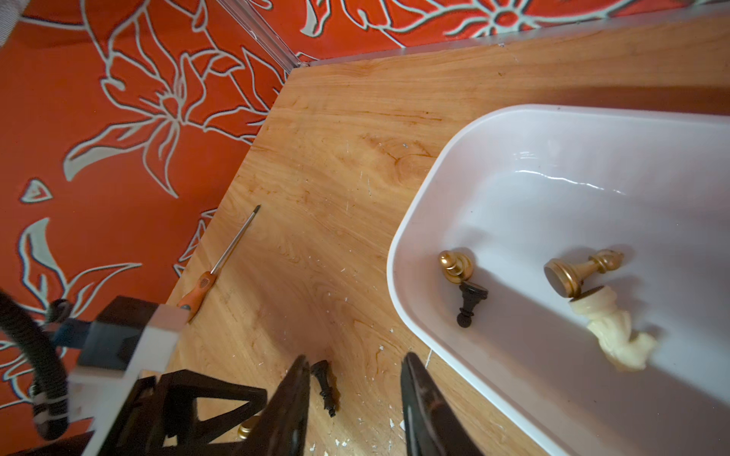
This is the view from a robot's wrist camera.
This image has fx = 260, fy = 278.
Depth to the spot at pixel (x=261, y=242), please. Answer in cm. Round it.
44 cm or so.
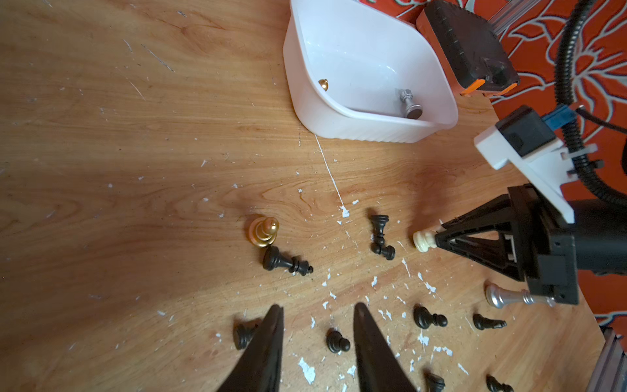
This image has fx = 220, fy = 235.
Depth to the spot at pixel (x=185, y=356), please. Answer in cm. Round it.
15 cm or so.
